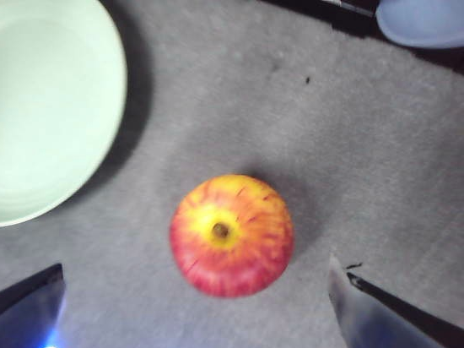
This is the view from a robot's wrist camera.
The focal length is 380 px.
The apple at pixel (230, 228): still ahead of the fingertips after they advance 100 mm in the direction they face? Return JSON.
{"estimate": false}
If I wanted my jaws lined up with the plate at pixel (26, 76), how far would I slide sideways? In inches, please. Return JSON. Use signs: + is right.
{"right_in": -5.6}
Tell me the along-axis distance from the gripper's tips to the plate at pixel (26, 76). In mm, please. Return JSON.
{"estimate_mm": 213}
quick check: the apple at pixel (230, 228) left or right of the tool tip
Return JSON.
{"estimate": "right"}
